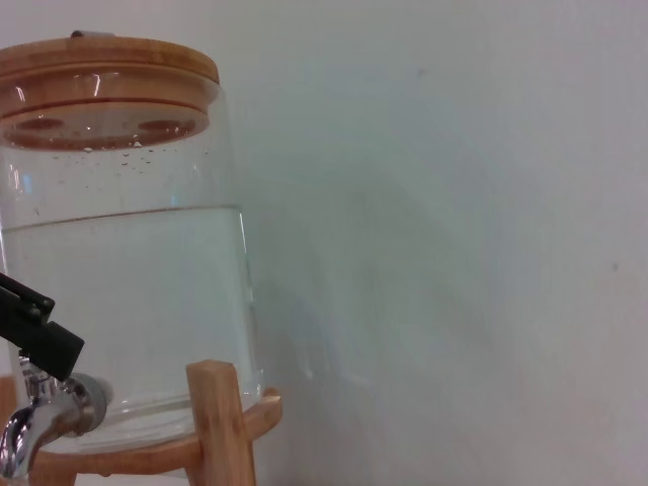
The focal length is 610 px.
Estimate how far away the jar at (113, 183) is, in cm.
32.6
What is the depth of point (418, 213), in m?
0.44
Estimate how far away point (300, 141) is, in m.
0.49
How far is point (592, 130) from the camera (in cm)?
38.1
